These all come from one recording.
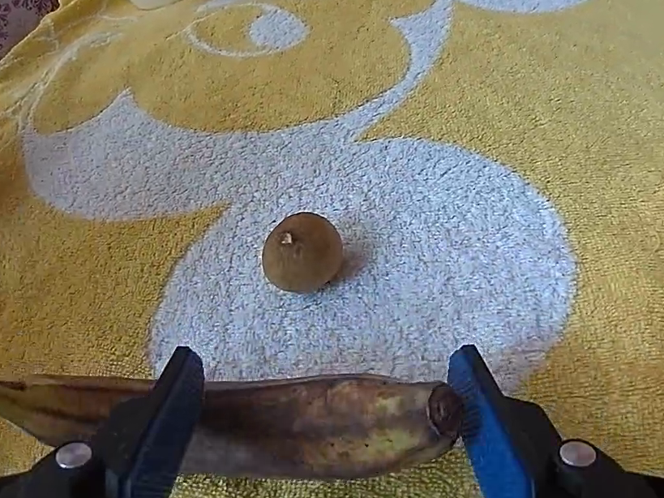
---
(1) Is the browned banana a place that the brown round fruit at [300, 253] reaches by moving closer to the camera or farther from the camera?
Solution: closer
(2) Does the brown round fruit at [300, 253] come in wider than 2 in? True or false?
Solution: false
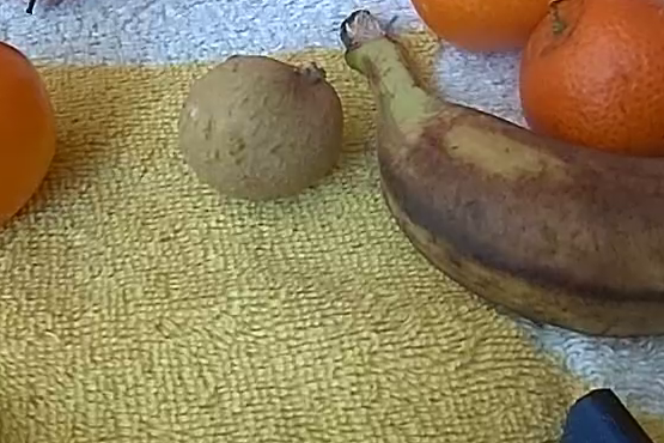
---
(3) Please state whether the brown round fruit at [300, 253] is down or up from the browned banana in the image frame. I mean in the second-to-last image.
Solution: up
